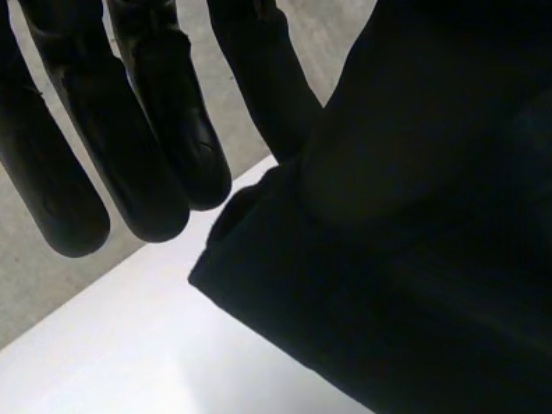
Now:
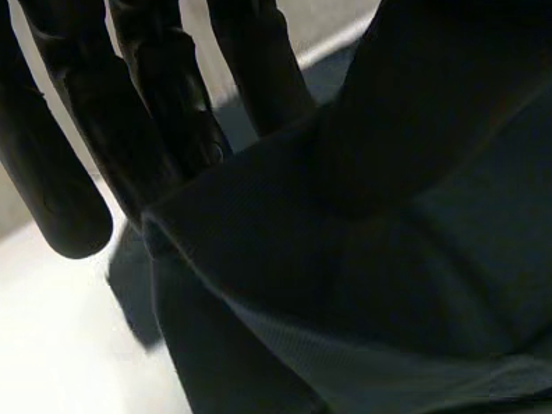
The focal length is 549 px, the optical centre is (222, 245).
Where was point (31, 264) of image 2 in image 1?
[119, 323]
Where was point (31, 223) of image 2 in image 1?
[116, 266]
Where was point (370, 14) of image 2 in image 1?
out of view
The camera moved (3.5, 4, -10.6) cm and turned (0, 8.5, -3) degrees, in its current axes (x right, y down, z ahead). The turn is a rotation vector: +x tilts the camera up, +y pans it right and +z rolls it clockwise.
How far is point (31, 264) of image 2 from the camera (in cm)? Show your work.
In image 1: (119, 323)
Lens distortion: small
With the camera's turn undone = (119, 323) rotated by (0, -8.5, 3) degrees = (27, 318)
Disparity in y = 318 - 264 = 54 px
Pixels from centre = 318 - 245 = 73 px
Depth = (focal length · move down - pixels from centre · move ahead) / disparity = (549 · 4 - 73 · (-10.6)) / 54 = (2196 - (-773.8)) / 54 = 2969.8 / 54 = 55.0 cm
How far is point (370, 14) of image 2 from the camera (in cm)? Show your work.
In image 1: out of view, so can't triangulate
Estimated depth ≈ 72.6 cm
